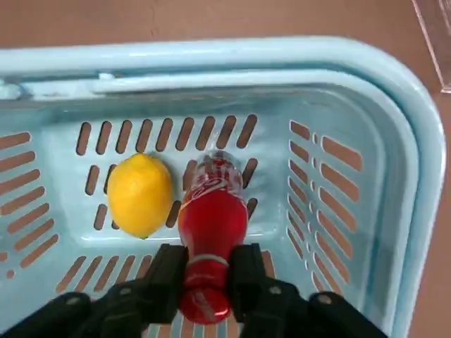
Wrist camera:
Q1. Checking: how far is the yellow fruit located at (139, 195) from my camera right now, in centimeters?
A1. I'd say 25.3 centimeters.

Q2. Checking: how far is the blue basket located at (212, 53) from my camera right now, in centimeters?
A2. I'd say 9.9 centimeters.

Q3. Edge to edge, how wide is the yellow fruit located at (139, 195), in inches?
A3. That'd be about 2.4 inches.

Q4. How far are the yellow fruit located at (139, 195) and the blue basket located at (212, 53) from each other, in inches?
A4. 7.2 inches or so.

